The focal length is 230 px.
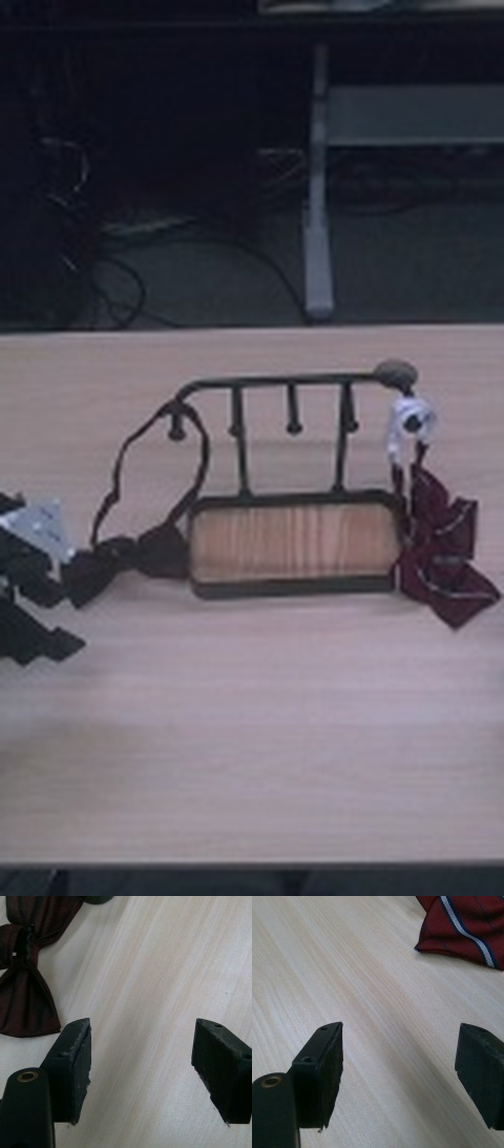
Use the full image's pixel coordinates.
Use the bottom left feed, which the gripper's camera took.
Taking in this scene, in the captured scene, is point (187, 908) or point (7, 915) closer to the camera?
point (7, 915)

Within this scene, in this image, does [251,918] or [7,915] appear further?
[251,918]

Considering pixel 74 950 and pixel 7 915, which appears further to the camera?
pixel 74 950

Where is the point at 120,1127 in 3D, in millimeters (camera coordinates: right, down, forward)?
(-4, 78, 168)

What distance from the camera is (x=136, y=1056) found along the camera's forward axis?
0.572ft

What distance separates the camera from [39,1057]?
0.172m

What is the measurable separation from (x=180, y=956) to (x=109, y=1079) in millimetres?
111

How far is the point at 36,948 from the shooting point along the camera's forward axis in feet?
0.548

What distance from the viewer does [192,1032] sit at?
177mm

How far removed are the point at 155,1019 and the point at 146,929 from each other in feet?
0.240

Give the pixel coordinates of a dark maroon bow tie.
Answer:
[18, 995]

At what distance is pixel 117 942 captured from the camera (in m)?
0.183

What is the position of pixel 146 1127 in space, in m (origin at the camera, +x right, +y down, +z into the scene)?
(0.015, 0.078, 0.169)

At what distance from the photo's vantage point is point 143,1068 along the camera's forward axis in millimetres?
173

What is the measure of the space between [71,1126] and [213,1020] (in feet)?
0.441

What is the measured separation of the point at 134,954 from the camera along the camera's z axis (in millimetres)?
182

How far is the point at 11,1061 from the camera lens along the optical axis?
17.1 centimetres

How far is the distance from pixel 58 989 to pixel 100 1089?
83mm
